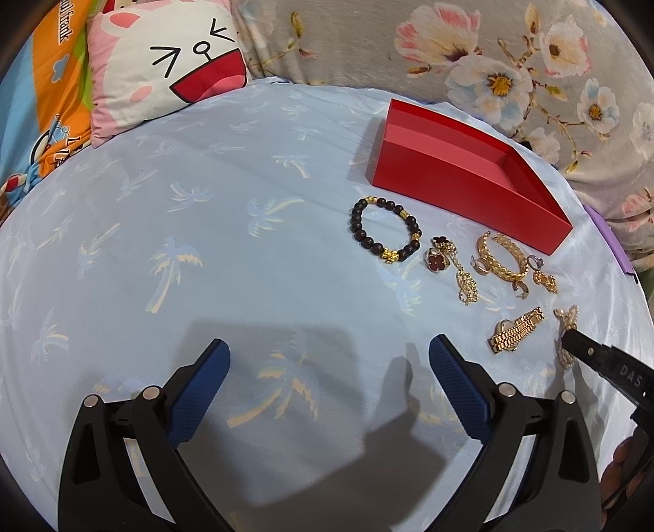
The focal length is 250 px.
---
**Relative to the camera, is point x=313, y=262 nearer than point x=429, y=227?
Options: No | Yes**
Yes

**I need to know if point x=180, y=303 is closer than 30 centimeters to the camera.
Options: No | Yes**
Yes

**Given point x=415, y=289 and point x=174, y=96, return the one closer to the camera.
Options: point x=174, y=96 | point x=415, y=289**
point x=415, y=289

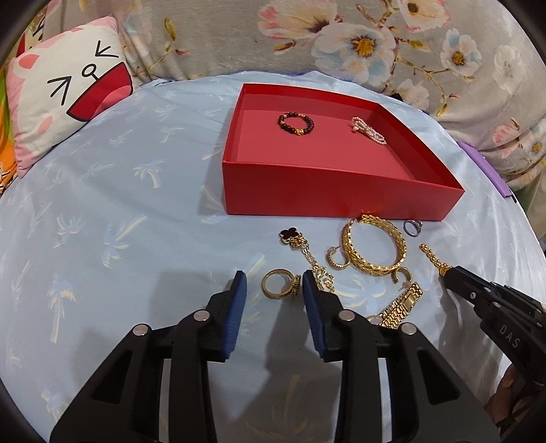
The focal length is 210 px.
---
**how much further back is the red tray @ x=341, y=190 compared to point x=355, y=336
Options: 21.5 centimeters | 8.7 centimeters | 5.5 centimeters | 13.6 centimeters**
8.7 centimeters

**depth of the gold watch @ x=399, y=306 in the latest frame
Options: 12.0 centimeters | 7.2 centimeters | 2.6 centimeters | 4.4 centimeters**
12.0 centimeters

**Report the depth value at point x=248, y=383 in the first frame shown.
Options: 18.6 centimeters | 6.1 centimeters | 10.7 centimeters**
10.7 centimeters

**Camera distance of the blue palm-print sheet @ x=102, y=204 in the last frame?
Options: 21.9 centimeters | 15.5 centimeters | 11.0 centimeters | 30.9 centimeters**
15.5 centimeters

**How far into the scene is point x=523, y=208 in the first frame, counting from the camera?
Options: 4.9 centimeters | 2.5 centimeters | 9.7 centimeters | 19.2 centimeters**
19.2 centimeters

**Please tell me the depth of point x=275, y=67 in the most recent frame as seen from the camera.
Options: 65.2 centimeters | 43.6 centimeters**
43.6 centimeters

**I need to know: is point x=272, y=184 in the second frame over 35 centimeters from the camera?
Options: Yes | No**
No

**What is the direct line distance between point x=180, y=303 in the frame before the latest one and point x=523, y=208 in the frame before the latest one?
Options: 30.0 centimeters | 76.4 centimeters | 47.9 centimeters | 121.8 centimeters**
30.0 centimeters

